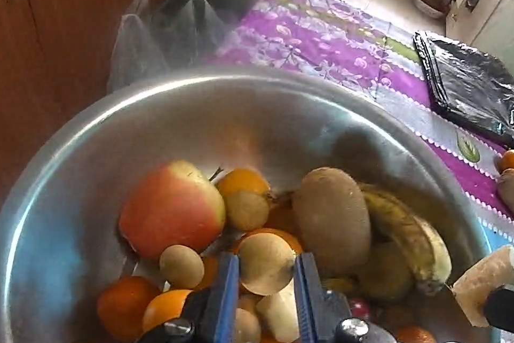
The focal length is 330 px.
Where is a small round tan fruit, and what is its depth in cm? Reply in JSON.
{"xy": [267, 264], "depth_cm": 12.2}
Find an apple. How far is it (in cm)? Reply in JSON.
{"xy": [171, 216], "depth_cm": 17.5}
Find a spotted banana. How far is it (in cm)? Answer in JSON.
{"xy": [411, 237], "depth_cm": 18.2}
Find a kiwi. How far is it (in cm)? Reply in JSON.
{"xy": [337, 221], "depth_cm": 18.2}
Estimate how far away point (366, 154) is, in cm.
22.4
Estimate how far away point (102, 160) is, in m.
0.182
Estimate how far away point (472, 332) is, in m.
0.154
